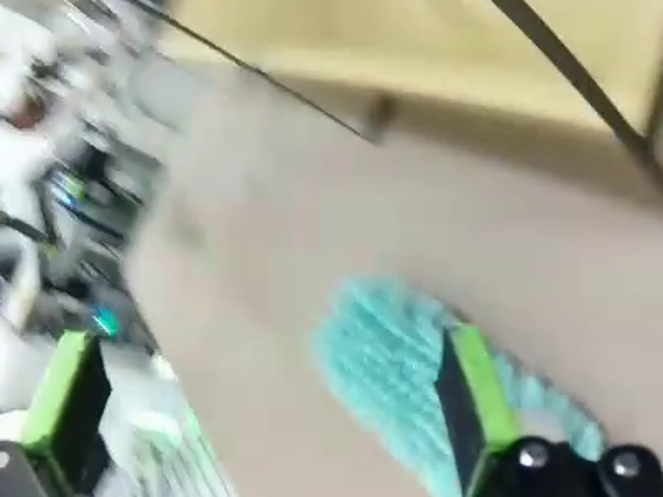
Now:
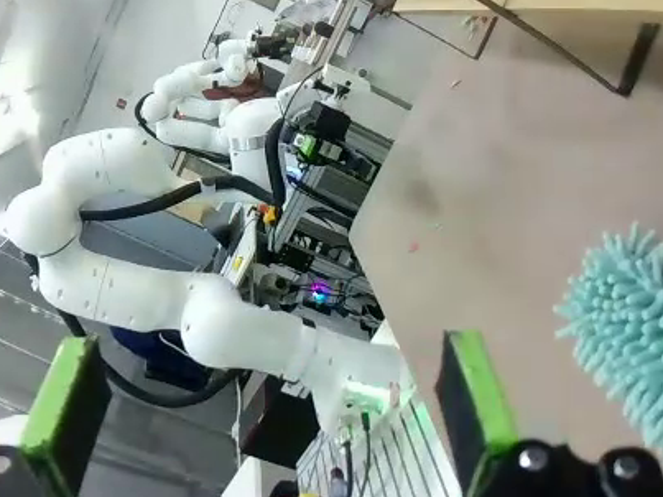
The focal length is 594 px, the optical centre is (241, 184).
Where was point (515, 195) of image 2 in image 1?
[273, 235]
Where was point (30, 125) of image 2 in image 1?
out of view
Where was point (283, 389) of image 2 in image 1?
hidden
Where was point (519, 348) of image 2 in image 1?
[283, 382]
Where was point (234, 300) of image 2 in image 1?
[13, 342]
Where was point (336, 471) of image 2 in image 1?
out of view
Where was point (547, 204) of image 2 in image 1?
[302, 246]
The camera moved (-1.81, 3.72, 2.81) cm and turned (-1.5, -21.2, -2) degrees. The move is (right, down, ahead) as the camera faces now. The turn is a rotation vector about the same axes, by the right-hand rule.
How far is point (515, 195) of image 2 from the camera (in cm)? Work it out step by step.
Match in image 1: (273, 235)
Lens distortion: too large to triangulate
Depth ≈ 63.0 cm
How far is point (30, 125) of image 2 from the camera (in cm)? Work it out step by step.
Match in image 1: out of view, so can't triangulate
Depth ≈ 527.2 cm
